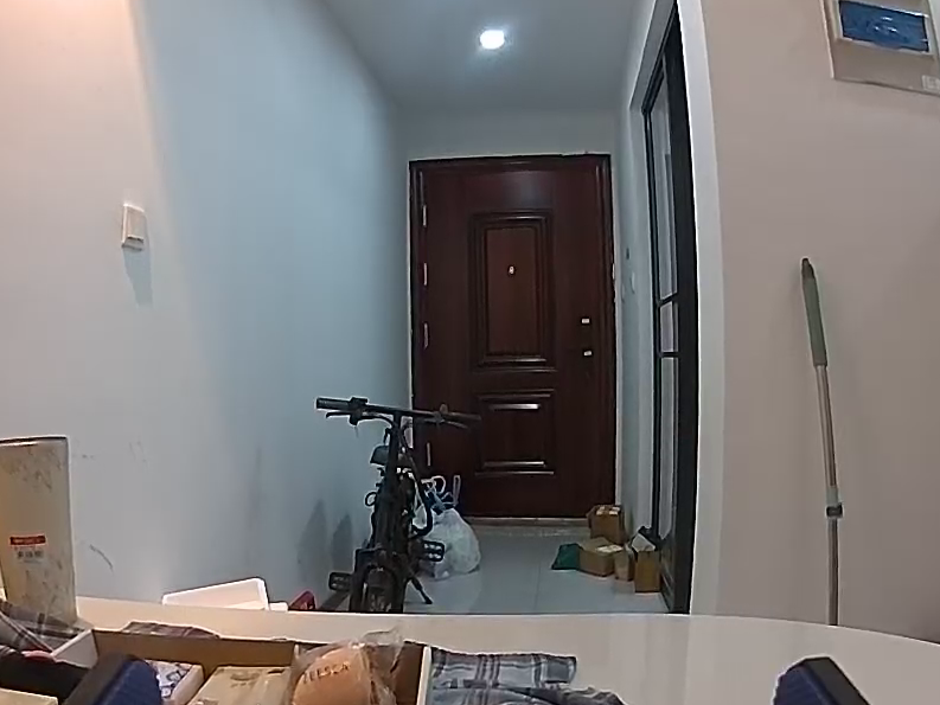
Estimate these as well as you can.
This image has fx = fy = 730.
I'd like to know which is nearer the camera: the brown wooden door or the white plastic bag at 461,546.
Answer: The white plastic bag
